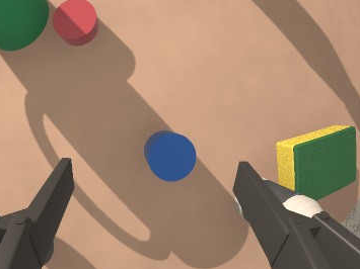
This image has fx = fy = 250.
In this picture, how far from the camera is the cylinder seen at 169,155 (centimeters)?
17.6 centimeters

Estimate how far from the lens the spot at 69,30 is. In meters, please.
0.165 meters

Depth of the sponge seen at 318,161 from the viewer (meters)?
0.212 meters

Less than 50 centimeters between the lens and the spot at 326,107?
Yep

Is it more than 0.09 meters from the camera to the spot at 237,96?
Yep

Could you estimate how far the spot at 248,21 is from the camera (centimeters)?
22.2 centimeters

